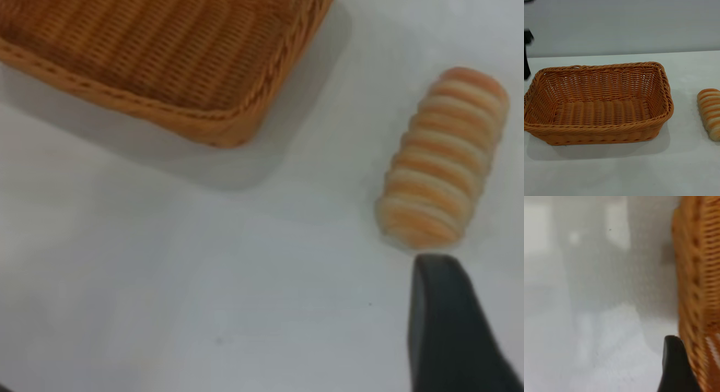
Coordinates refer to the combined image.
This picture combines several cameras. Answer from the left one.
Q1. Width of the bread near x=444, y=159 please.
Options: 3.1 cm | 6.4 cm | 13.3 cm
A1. 6.4 cm

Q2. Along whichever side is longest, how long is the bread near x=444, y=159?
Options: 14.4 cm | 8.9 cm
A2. 14.4 cm

